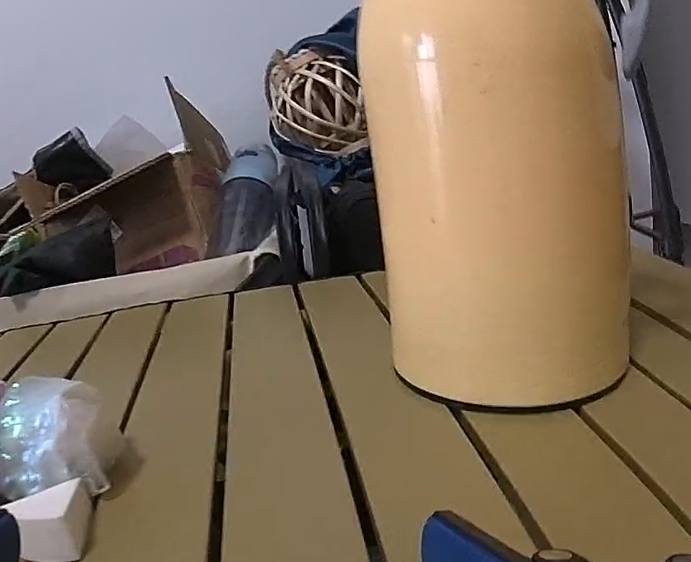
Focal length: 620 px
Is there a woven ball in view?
Yes, a ball woven from pale strips is in the background.

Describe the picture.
A tall, glossy yellow container stands on a slatted surface near a crinkled iridescent plastic item and a small white object, with an open cardboard box and other clutter against a pale wall behind.

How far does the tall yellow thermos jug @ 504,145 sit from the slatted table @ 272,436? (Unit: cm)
17.9 cm.

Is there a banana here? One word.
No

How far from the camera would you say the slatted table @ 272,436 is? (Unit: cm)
30.1 cm.

